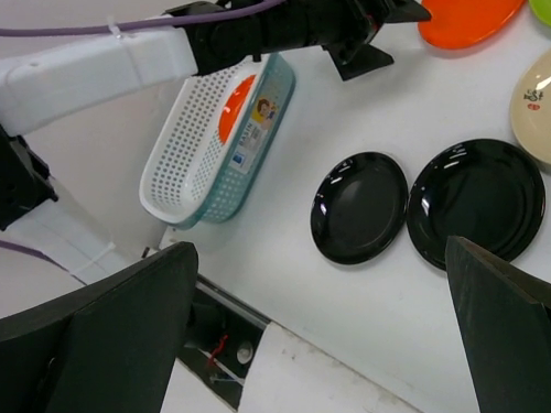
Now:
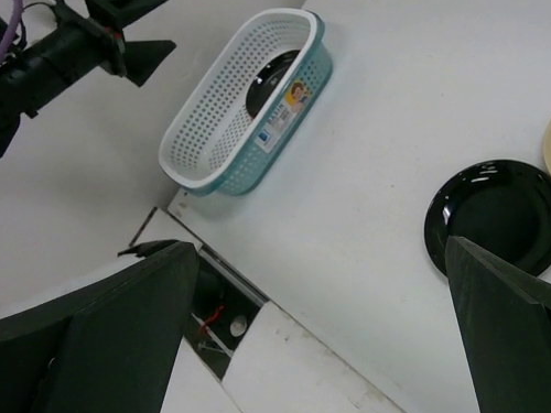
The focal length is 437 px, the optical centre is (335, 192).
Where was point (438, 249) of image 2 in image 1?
[423, 241]
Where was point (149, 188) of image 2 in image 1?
[138, 232]
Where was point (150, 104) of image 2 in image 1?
[123, 146]
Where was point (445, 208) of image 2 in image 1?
[423, 199]
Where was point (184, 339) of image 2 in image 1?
[195, 375]
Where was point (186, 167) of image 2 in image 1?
[170, 203]
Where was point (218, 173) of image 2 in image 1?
[200, 203]
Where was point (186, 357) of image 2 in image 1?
[199, 393]
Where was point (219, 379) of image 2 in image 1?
[235, 409]
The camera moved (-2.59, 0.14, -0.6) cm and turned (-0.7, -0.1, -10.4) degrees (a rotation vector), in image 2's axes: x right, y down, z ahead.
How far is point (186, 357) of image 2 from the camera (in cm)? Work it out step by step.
In image 1: (199, 393)
Lens distortion: small
With the camera's turn undone = (199, 393) rotated by (0.7, 0.1, 10.4) degrees = (167, 359)
Shift in x = 167 - 186 = -19 px
Pixels from centre = 167 - 335 = -168 px
Depth = (focal length * move right - pixels from centre * move ahead) / shift = (437 * (-2.59) - (-168) * (-0.6)) / (-19) = (-1131.83 - 100.8) / (-19) = -1232.63 / (-19) = 64.9 cm
